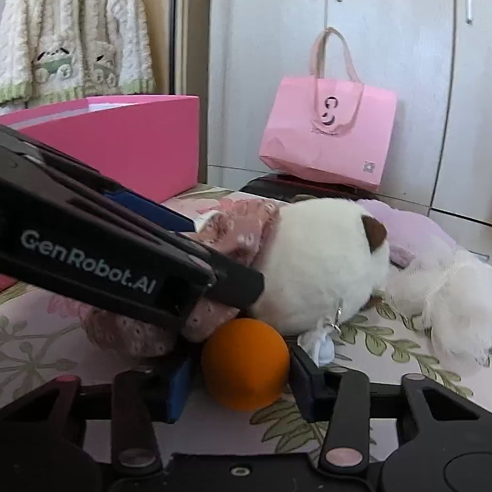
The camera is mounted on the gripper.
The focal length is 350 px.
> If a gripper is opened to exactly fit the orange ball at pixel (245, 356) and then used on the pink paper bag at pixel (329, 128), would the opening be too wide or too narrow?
Too narrow.
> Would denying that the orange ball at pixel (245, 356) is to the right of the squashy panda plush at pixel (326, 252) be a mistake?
No.
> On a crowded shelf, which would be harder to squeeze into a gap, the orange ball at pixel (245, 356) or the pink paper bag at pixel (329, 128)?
The pink paper bag.
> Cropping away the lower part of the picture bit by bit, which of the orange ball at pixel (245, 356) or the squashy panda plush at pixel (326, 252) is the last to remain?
The squashy panda plush.
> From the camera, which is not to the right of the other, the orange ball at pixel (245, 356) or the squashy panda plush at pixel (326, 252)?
The orange ball.
